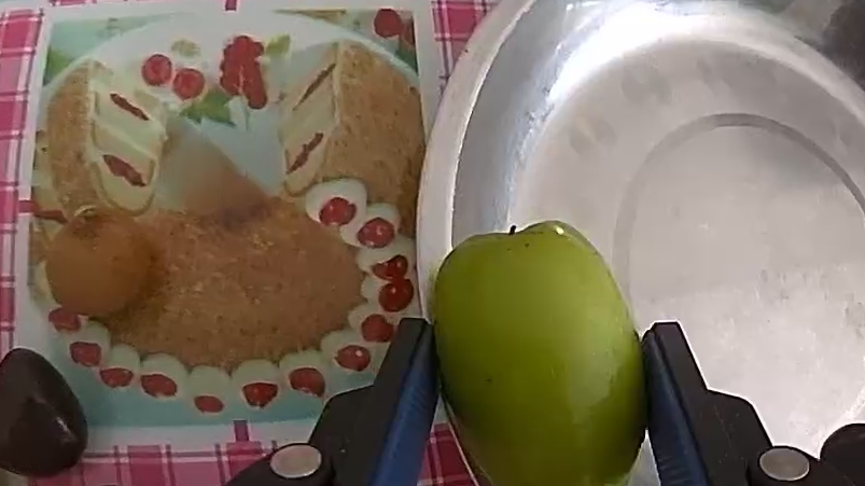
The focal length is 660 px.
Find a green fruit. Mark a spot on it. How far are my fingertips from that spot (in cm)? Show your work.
Where the fingertips would meet: at (530, 334), depth ≈ 13.1 cm
Green fruit: at (534, 330), depth ≈ 9.9 cm
Ahead = object depth − fingertip depth = 9.9 − 13.1 = -3.2 cm
Right of the fingertips ≈ 0.1 cm
Down from the fingertips ≈ -0.9 cm
Distance = √(ahead² + right² + down²) = √((-3.2)² + 0.1² + (-0.9)²) = 3.3 cm
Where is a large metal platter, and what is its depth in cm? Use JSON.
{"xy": [786, 179], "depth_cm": 21.8}
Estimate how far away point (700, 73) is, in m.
0.220
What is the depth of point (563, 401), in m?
0.097
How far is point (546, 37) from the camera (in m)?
0.180
